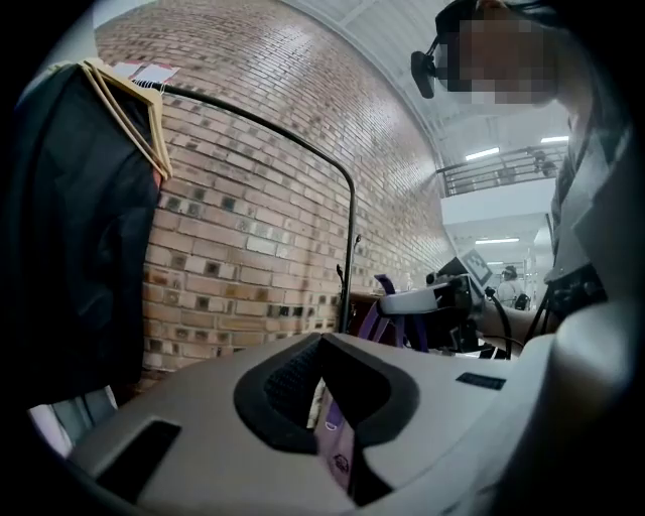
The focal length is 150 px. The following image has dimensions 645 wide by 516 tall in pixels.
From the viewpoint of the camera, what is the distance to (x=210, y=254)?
463mm

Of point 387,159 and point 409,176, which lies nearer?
point 387,159

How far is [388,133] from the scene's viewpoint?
4.656ft

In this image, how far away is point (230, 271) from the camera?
504 mm

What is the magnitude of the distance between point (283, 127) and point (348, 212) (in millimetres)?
598

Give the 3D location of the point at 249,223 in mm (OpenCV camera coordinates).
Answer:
(-290, -133, 552)

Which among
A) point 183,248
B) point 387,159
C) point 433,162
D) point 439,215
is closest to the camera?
point 183,248

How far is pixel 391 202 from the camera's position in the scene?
49.78 inches

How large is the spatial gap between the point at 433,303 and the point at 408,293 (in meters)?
0.036

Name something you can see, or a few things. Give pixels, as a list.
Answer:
- wooden hanger [152, 98]
- dark coat [70, 231]

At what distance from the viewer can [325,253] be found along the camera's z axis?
773 mm

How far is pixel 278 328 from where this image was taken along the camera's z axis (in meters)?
0.606

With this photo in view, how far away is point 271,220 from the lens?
1.993 ft

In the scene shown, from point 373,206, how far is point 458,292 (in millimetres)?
1016

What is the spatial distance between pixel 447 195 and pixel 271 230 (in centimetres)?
436.7

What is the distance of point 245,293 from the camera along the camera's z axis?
533 mm

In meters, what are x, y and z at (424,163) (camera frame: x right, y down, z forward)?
(1.944, -1.805, 2.344)

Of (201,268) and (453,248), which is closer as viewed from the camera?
(201,268)
